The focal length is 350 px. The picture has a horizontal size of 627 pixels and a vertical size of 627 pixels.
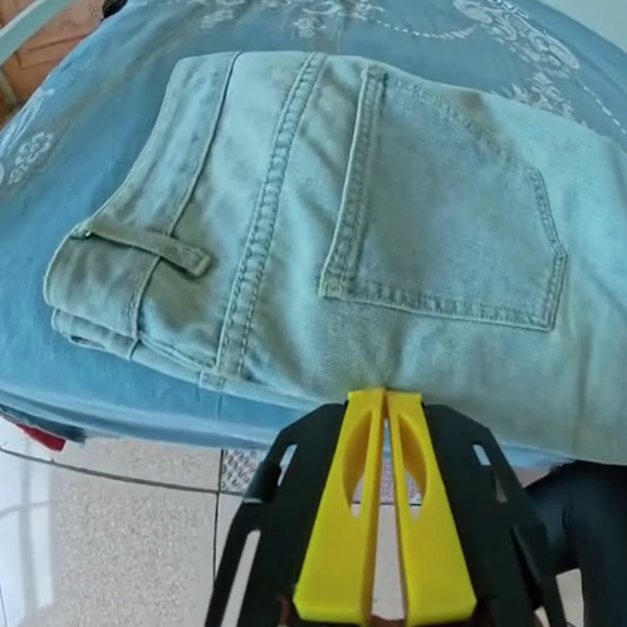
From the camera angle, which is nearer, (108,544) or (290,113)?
(290,113)

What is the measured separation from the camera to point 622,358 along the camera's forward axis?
0.310 meters

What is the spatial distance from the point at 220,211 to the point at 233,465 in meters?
0.904

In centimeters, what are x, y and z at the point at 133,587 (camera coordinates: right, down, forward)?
(-64.7, 82.0, 85.8)

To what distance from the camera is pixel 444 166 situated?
0.351 meters

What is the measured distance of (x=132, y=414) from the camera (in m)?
0.329

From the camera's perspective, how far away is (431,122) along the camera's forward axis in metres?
0.354

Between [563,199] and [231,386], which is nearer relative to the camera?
[231,386]

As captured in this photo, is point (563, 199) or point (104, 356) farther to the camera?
point (563, 199)

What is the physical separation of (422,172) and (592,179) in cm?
23.5

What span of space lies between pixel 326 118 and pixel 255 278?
0.173 m

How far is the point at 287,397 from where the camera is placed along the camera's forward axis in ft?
0.899

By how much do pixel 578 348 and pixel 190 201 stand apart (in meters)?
0.413

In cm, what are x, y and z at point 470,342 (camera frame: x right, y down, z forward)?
(13.7, 2.1, 29.2)

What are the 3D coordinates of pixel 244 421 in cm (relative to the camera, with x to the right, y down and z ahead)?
(-5.9, 8.6, 28.4)

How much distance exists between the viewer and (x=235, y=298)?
0.277m

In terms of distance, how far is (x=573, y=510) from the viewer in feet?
1.105

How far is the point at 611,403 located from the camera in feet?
0.954

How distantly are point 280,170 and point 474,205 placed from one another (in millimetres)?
199

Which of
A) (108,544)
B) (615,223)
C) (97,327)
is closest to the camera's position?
(97,327)

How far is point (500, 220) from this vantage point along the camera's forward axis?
13.83 inches

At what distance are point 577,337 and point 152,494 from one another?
1162 mm

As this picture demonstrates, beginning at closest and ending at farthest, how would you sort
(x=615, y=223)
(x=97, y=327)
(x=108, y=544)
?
(x=97, y=327) → (x=615, y=223) → (x=108, y=544)
